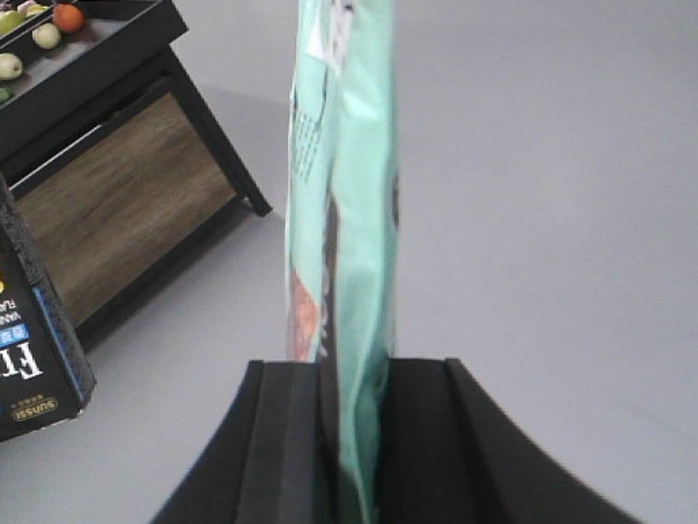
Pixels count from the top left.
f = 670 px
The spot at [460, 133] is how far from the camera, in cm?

206.3

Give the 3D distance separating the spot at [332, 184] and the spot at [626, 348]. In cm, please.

133.6

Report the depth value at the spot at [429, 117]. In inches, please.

86.7

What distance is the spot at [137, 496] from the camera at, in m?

1.553

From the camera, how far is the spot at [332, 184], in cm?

10.0

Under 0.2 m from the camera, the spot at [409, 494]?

yep

